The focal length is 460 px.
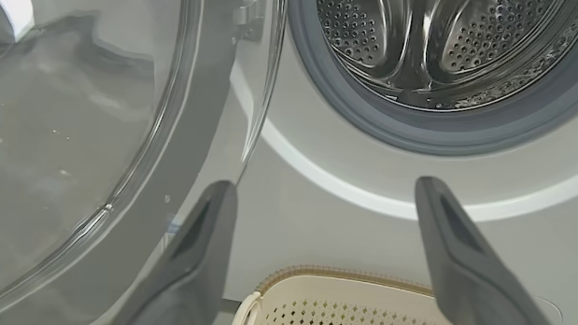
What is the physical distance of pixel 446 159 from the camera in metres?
0.420

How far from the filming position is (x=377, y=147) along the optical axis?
411 millimetres

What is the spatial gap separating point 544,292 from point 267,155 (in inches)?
12.31

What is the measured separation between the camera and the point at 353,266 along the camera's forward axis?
484mm

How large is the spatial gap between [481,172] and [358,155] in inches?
4.49

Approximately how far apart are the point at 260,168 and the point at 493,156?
21.3 centimetres

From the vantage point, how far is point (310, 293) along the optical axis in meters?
0.493

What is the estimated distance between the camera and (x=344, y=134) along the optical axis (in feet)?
1.324

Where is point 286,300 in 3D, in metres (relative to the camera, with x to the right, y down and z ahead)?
(-0.002, 0.138, 0.485)

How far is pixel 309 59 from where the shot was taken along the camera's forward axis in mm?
359

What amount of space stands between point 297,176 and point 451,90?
0.548 feet

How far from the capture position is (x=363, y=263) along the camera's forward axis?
481 mm

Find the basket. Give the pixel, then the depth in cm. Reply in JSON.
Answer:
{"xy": [317, 317], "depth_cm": 50.9}

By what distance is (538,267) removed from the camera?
0.447 m

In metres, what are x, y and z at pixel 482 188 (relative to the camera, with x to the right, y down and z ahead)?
(0.179, 0.024, 0.421)
